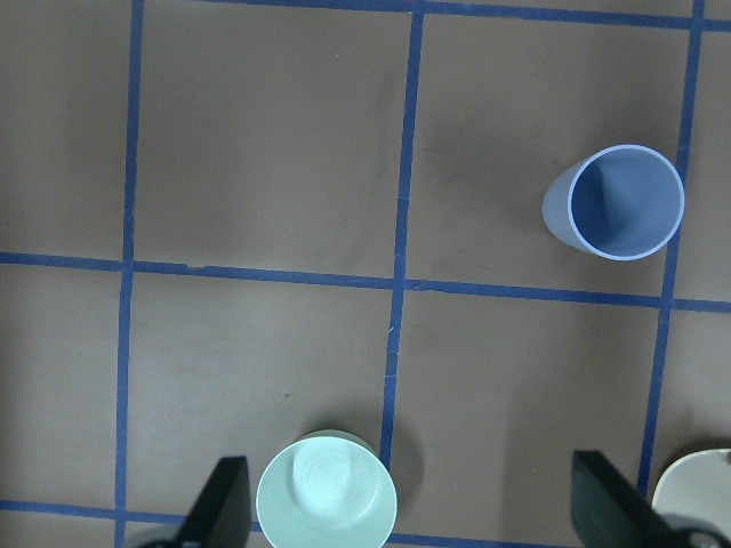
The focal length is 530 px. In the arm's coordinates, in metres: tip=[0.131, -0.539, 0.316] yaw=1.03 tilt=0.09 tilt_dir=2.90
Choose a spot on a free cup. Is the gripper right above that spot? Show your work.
Free cup: pixel (615, 206)
Where the gripper would land: (392, 328)
Offset right in the picture ~ 0.188 m
Offset up in the picture ~ 0.102 m
Picture right, in the arm's axes = (cos(yaw), sin(yaw)) = (cos(1.03), sin(1.03)) = (0.515, 0.857)
Picture up, in the arm's axes = (-sin(yaw), cos(yaw)) = (-0.857, 0.515)
Move = offset right * picture right + offset up * picture up = 0.188 * (0.515, 0.857) + 0.102 * (-0.857, 0.515) = (0.009, 0.214) m
Target = tip + move = (0.131, -0.539) + (0.009, 0.214) = (0.140, -0.325) m
Length of the move = sqrt(0.009**2 + 0.214**2) = 0.214 m
Lined up (within 0.02 m)? 0.214 >= 0.02, so no
